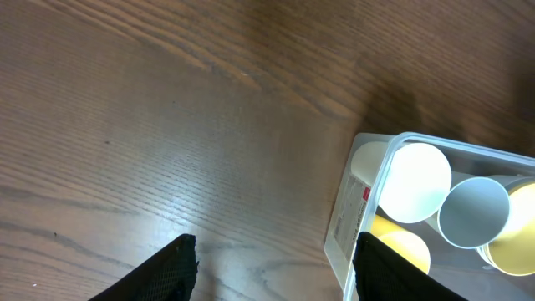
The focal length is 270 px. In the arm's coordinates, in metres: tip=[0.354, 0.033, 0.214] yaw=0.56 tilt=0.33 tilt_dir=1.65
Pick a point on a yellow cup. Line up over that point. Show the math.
Yellow cup: pixel (404, 242)
Where the gripper would land: (237, 148)
Error right in the image: about 0.162 m
Error up in the image: about -0.084 m
Image right, in the arm's axes = (cos(yaw), sin(yaw)) = (cos(0.56), sin(0.56)) = (0.847, 0.531)
Image up, in the arm's axes = (-sin(yaw), cos(yaw)) = (-0.531, 0.847)
Move = error right * image right + error up * image up = 0.162 * (0.847, 0.531) + (-0.084) * (-0.531, 0.847) = (0.182, 0.015) m
Target = tip + move = (0.354, 0.033) + (0.182, 0.015) = (0.536, 0.048) m
Length of the move = sqrt(0.182^2 + 0.015^2) = 0.183 m
Already lined up (within 0.02 m)? 0.183 >= 0.02, so no
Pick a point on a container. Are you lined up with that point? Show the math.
Container: pixel (461, 271)
Where the gripper would land: (237, 148)
Error right in the image: about 0.325 m
Error up in the image: about -0.186 m
Image right, in the arm's axes = (cos(yaw), sin(yaw)) = (cos(0.56), sin(0.56)) = (0.847, 0.531)
Image up, in the arm's axes = (-sin(yaw), cos(yaw)) = (-0.531, 0.847)
Move = error right * image right + error up * image up = 0.325 * (0.847, 0.531) + (-0.186) * (-0.531, 0.847) = (0.374, 0.015) m
Target = tip + move = (0.354, 0.033) + (0.374, 0.015) = (0.728, 0.048) m
Length of the move = sqrt(0.374^2 + 0.015^2) = 0.374 m
Lined up (within 0.02 m)? 0.374 >= 0.02, so no
